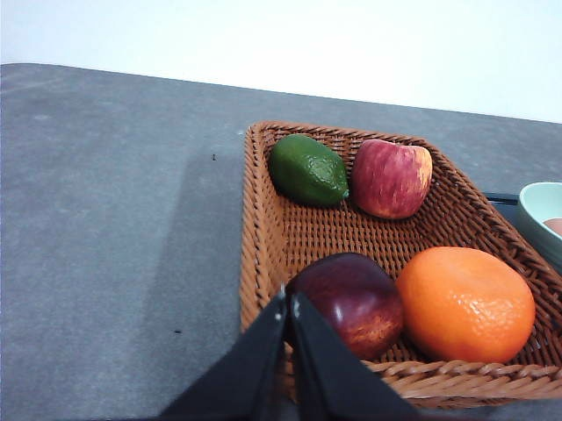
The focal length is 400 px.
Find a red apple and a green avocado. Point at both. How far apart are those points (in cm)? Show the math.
Red apple: pixel (391, 173), depth: about 33.7 cm
Green avocado: pixel (307, 171), depth: about 35.0 cm
Gap across the image: about 7.0 cm
Depth gap = 35.0 - 33.7 = 1.3 cm
Total distance = sqrt(gap across the image^2 + depth gap^2) = sqrt(7.0^2 + 1.3^2) = 7.1 cm
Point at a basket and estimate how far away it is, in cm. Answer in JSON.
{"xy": [287, 234], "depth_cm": 33.6}
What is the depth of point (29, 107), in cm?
50.2
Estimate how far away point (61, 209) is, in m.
0.34
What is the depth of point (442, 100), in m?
0.76
